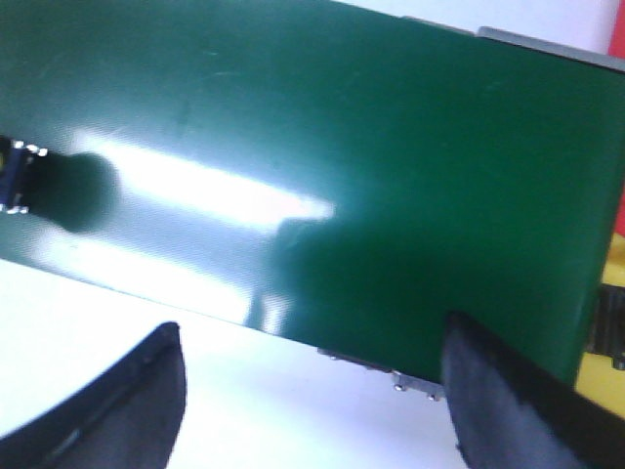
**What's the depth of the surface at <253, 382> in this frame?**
28 centimeters

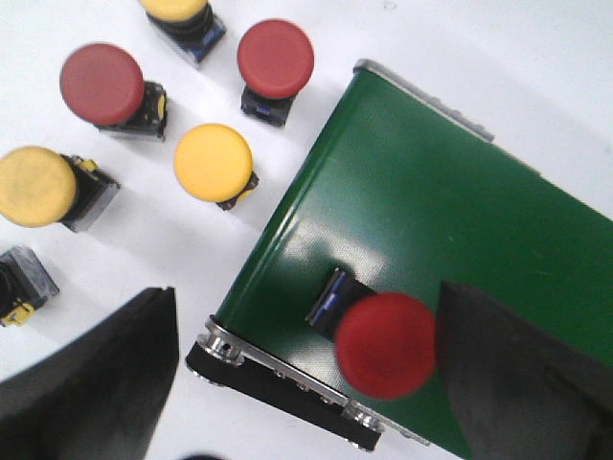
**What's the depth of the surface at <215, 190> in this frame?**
23 centimeters

